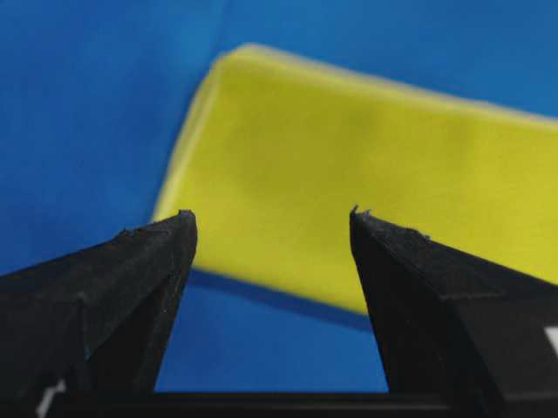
How much farther than the spot at [66, 313] is the spot at [264, 348] from the camera?
[A] 18.2cm
[B] 37.1cm
[C] 26.0cm
[D] 53.0cm
A
Please tell me the depth of the spot at [509, 387] as seen from the camera.
[A] 8.3cm
[B] 5.2cm
A
Of the spot at [549, 33] and the spot at [127, 205], which has the smaller depth?
[A] the spot at [127, 205]
[B] the spot at [549, 33]
A
the spot at [128, 361] or the spot at [215, 229] nearer to camera
[A] the spot at [215, 229]
[B] the spot at [128, 361]
B
What is the true 3D distance from the spot at [264, 348] to the spot at [509, 387]?
[A] 9.7cm
[B] 19.8cm
B
